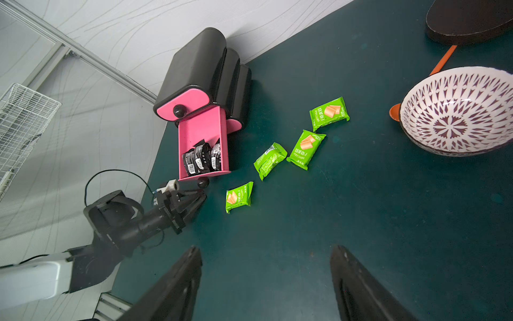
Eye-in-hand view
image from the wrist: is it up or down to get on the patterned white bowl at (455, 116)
up

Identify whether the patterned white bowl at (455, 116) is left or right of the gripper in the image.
right

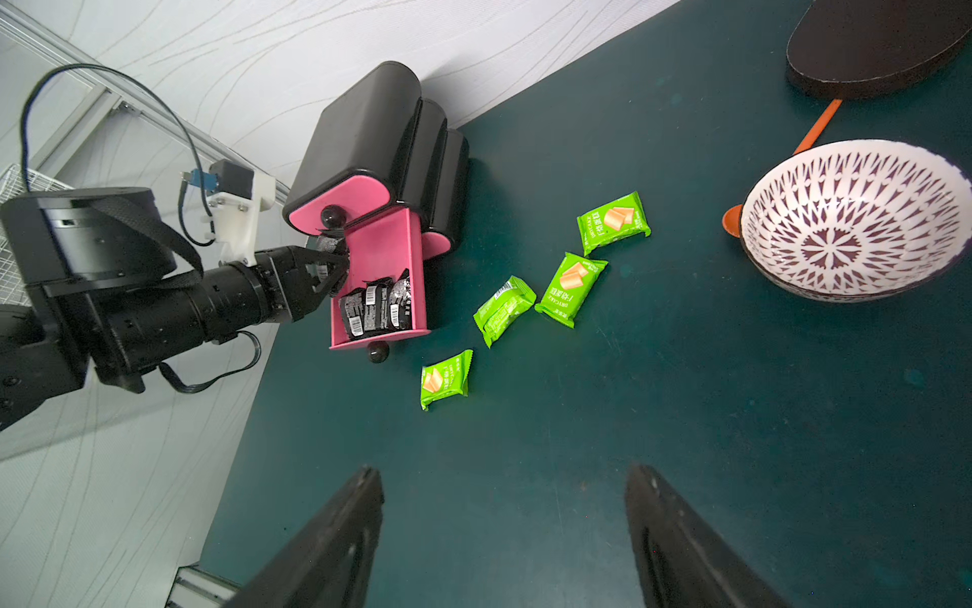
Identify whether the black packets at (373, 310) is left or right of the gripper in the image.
left

